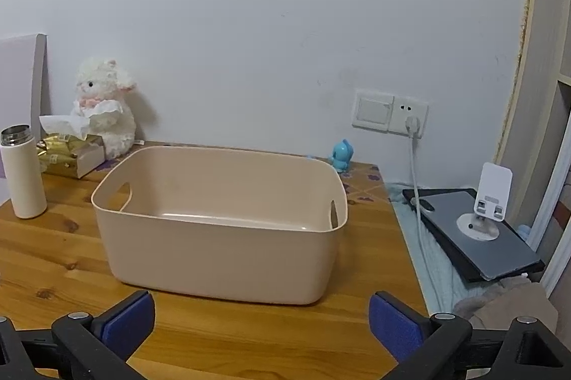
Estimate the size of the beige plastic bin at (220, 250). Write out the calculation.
Real span: about 26.7 cm
Opposite edges: (95, 209), (339, 236)
Span in pixels = sqrt((339 - 95)^2 + (236 - 209)^2) = 245 px
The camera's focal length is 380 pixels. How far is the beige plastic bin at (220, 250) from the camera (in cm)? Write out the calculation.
Distance from the camera = focal length * real span / span in pixels = 380 * 26.7 / 245 = 41.4 cm
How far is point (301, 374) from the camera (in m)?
0.36
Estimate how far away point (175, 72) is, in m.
0.82
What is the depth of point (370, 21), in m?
0.73
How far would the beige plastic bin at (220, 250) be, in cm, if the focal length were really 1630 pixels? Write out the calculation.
Distance from the camera = focal length * real span / span in pixels = 1630 * 26.7 / 245 = 177.6 cm
